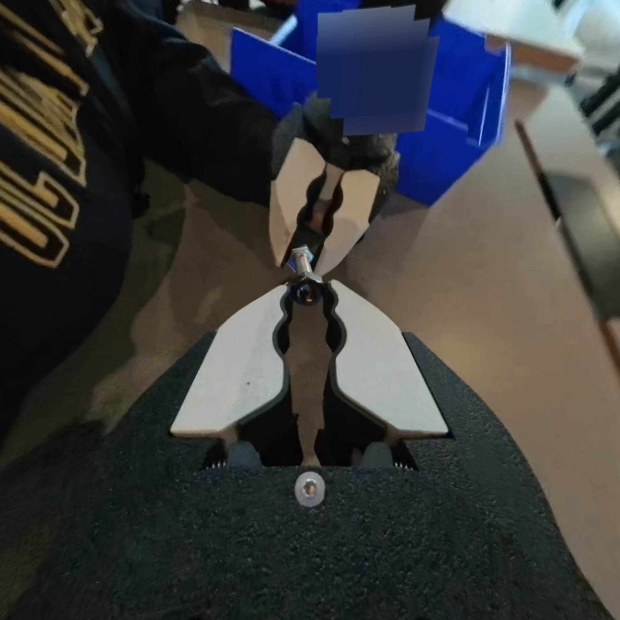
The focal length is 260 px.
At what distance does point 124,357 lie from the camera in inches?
8.69

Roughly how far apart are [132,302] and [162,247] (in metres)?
0.064

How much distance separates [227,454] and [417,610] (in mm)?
44

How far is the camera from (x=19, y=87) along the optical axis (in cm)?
14.1

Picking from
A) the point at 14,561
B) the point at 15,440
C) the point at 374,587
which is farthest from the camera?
the point at 15,440

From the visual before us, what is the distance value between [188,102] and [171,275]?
168 mm

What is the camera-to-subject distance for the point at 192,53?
0.838 ft

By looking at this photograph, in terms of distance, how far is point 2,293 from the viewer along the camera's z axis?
126 millimetres

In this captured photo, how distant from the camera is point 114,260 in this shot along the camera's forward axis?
19.3cm

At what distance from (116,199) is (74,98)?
6.4cm

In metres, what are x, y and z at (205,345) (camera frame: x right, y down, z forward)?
(-0.035, 0.012, 0.088)

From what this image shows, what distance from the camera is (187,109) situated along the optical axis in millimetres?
254

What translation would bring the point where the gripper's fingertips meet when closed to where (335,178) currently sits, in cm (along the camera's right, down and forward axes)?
(2.1, -9.3, 6.3)

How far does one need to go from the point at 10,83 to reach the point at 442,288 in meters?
0.368

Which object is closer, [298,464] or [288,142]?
[288,142]

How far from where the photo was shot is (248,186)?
282 mm

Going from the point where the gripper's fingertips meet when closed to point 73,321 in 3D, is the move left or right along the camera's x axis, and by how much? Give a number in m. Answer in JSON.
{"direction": "left", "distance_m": 0.157}

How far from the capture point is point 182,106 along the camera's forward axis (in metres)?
0.254

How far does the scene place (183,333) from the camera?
237mm

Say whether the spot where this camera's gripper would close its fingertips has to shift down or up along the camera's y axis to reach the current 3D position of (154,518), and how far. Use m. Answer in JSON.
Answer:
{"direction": "down", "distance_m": 0.046}

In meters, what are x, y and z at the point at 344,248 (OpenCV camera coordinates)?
(0.023, -0.040, 0.171)

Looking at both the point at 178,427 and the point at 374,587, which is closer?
the point at 374,587

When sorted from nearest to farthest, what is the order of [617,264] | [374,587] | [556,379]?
1. [374,587]
2. [556,379]
3. [617,264]

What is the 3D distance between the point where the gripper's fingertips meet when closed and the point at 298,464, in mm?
155

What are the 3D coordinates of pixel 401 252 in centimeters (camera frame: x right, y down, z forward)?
(11.1, -7.0, 31.5)

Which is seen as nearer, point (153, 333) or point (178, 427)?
point (178, 427)

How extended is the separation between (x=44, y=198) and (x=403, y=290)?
296mm
